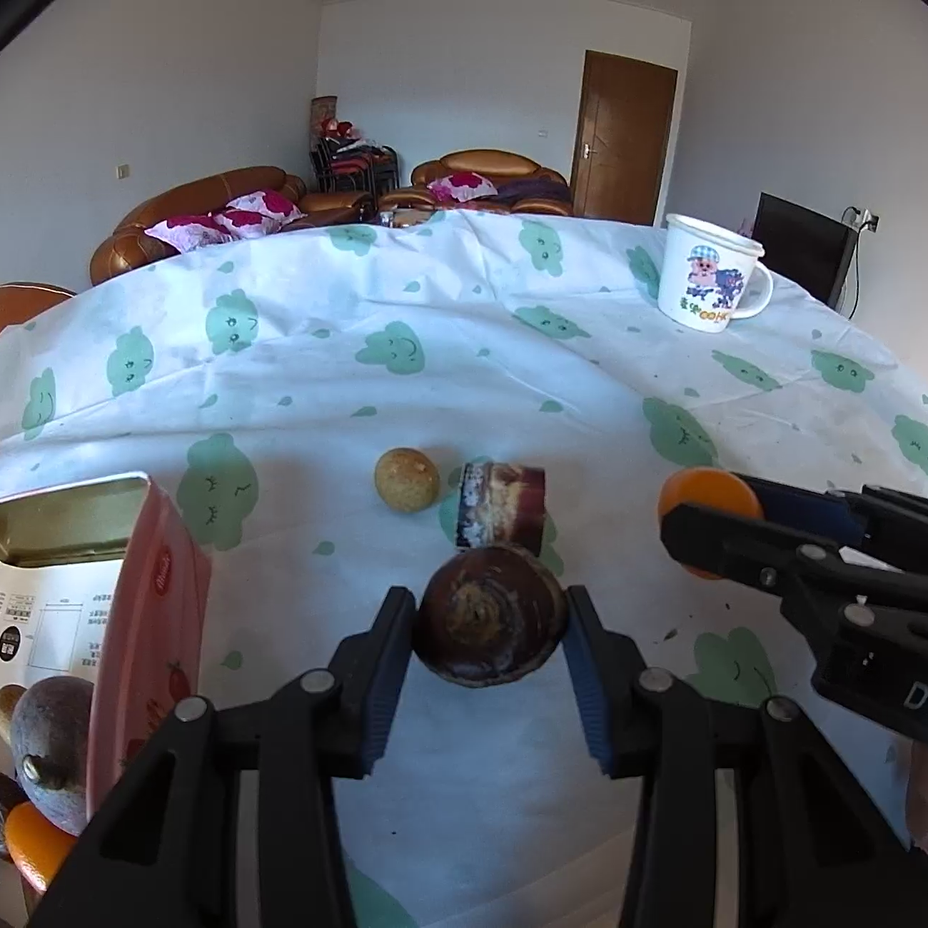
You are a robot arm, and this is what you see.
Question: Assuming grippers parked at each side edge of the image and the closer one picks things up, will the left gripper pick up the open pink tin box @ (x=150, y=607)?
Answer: Yes.

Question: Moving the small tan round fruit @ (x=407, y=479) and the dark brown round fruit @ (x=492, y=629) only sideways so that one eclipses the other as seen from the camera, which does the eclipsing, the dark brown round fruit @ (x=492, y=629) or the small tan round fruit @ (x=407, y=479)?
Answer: The dark brown round fruit.

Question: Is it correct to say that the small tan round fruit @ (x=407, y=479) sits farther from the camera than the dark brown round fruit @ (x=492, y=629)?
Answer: Yes.

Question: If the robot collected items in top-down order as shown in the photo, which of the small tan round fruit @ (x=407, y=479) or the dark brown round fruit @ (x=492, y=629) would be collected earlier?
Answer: The small tan round fruit.

